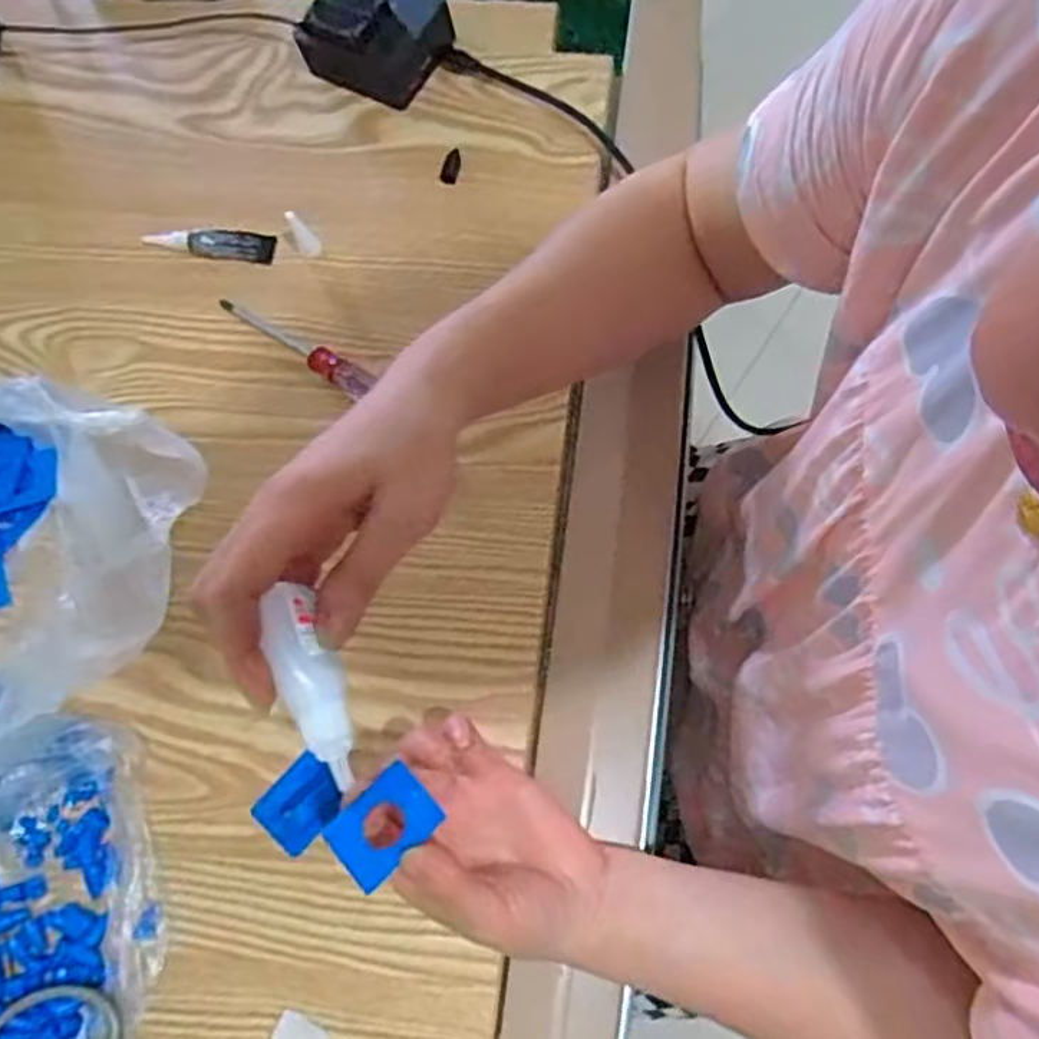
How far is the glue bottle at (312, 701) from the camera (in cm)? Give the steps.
Edge pixels: (276, 584), (347, 794)
True size ≈ 7.9 cm
Size in the image = √((347 - 276)² + (794 - 584)²) = 222 px
Focal length ≈ 870 px
Depth = focal length × true size / size in the image = 870 × 7.9 / 222 = 31.0 cm
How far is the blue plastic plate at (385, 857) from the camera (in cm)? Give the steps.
Edge pixels: (342, 866), (424, 786)
True size ≈ 4.5 cm
Size in the image = √((424 - 342)² + (866 - 786)²) = 115 px
Depth = focal length × true size / size in the image = 870 × 4.5 / 115 = 34.0 cm
